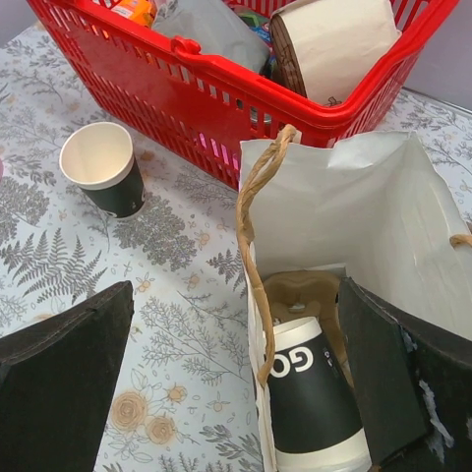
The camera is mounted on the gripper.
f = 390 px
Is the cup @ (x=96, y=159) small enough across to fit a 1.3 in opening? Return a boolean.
false
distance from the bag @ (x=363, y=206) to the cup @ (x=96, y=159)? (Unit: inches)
13.8 in
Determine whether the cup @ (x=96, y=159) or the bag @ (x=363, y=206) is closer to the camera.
the bag
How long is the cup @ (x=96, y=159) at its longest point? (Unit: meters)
0.113 m
